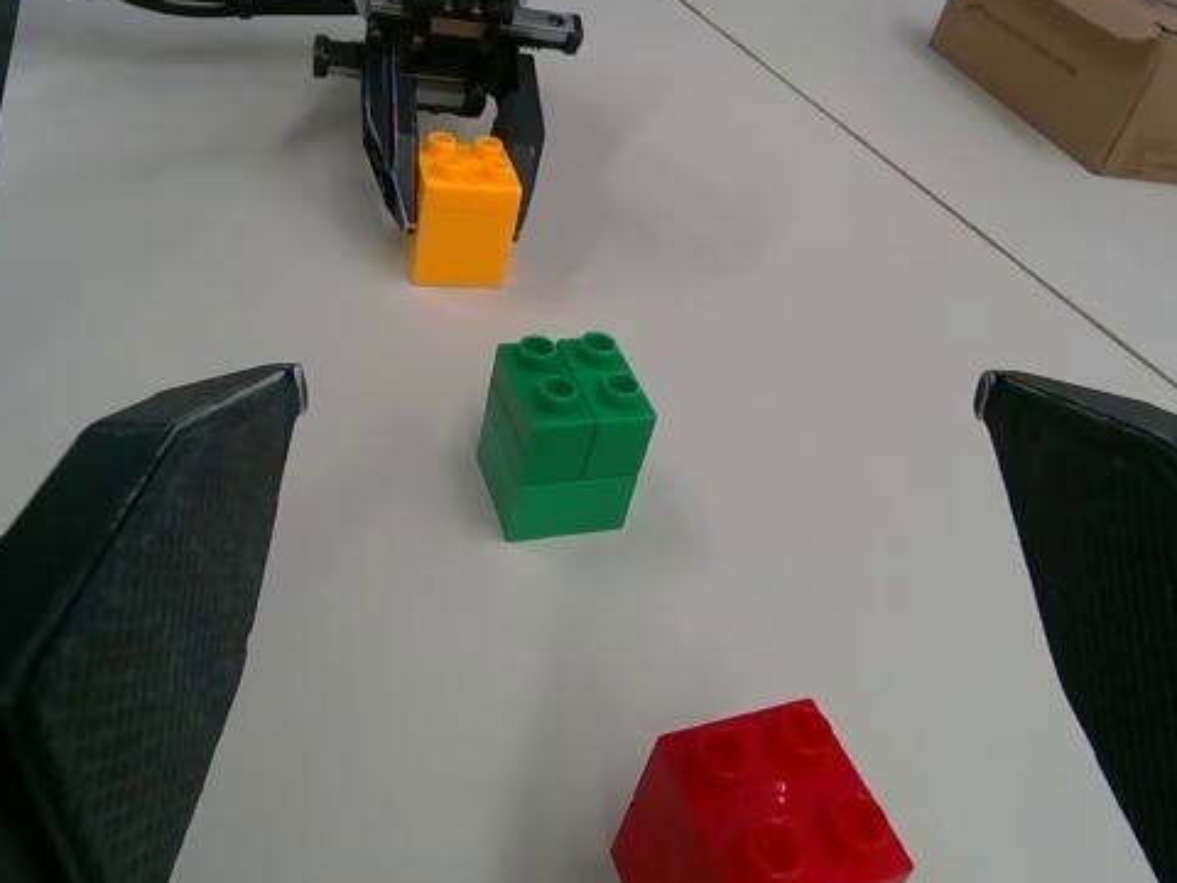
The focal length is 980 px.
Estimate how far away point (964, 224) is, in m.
0.44
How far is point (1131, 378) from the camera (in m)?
0.36
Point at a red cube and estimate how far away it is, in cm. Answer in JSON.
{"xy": [763, 827], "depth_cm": 14.2}
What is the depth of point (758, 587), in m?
0.23
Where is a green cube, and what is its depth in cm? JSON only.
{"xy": [565, 432], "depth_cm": 21.6}
